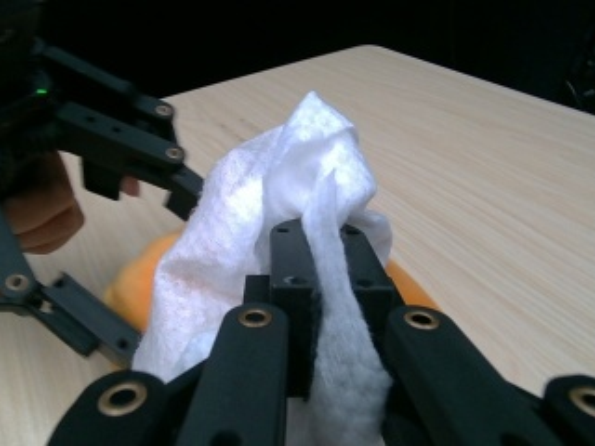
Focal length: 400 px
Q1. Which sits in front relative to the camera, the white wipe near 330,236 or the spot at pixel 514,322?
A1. The white wipe near 330,236 is closer.

